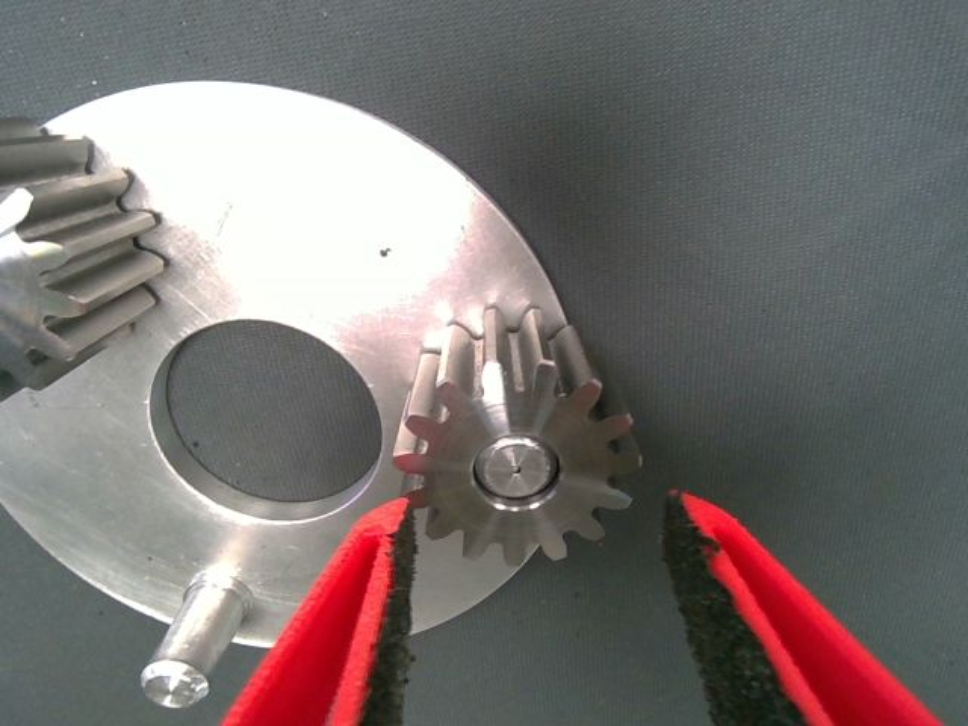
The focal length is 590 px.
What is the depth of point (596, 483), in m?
0.10
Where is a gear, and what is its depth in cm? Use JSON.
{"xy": [515, 452], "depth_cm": 9.9}
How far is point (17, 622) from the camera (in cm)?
15.8
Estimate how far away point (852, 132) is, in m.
0.11
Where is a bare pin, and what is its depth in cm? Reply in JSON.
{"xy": [198, 660], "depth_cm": 12.5}
